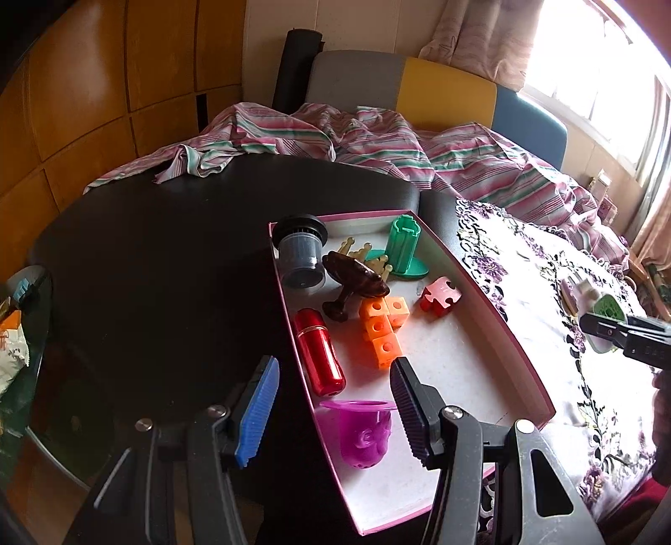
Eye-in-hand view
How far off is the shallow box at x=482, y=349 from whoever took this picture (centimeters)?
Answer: Around 22 centimeters.
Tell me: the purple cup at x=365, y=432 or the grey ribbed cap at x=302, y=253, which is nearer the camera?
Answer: The nearer one is the purple cup.
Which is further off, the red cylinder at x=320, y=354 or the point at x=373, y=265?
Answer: The point at x=373, y=265 is further.
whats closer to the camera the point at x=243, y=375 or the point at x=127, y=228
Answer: The point at x=243, y=375 sits closer.
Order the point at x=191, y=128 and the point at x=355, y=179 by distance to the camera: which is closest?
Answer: The point at x=355, y=179 is in front.
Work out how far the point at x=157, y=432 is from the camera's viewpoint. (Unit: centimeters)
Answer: Its depth is about 6 centimeters.
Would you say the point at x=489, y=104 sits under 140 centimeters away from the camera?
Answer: yes
